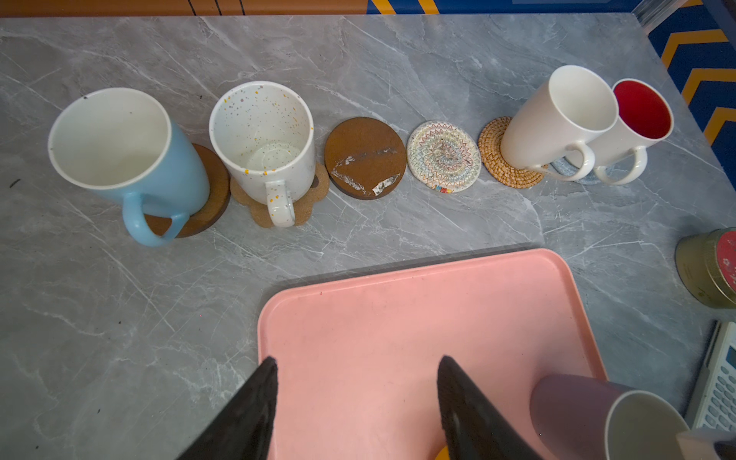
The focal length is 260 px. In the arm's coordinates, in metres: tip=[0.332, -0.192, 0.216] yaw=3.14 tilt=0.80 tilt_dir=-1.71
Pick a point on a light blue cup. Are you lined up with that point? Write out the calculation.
Light blue cup: pixel (131, 159)
Spot straight below the gripper: (331, 337)
Gap right in the image ≈ -0.204 m
Gap up in the image ≈ 0.162 m
Image right, in the arm's axes = (cos(yaw), sin(yaw)) = (cos(3.14), sin(3.14)) = (-1.000, 0.002)
Image up, in the arm's axes = (-sin(yaw), cos(yaw)) = (-0.002, -1.000)
Move = gap right × image right + gap up × image up = -0.204 × (-1.000, 0.002) + 0.162 × (-0.002, -1.000) = (0.204, -0.162) m
New position = tip + move = (0.332, -0.192) + (0.204, -0.162) = (0.536, -0.354) m
Distance to move = √(0.204² + (-0.162)²) = 0.260 m
Lined up (within 0.02 m)? 0.260 ≥ 0.02, so no
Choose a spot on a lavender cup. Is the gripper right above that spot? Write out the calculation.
Lavender cup: pixel (573, 410)
Spot straight below the gripper: (331, 337)
Gap right in the image ≈ 0.223 m
Gap up in the image ≈ -0.060 m
Image right, in the arm's axes = (cos(yaw), sin(yaw)) = (cos(3.14), sin(3.14)) = (-1.000, 0.002)
Image up, in the arm's axes = (-sin(yaw), cos(yaw)) = (-0.002, -1.000)
Move = gap right × image right + gap up × image up = 0.223 × (-1.000, 0.002) + (-0.060) × (-0.002, -1.000) = (-0.223, 0.060) m
New position = tip + move = (0.332, -0.192) + (-0.223, 0.060) = (0.109, -0.132) m
Distance to move = √((-0.223)² + 0.060²) = 0.231 m
Lined up (within 0.02 m)? 0.231 ≥ 0.02, so no
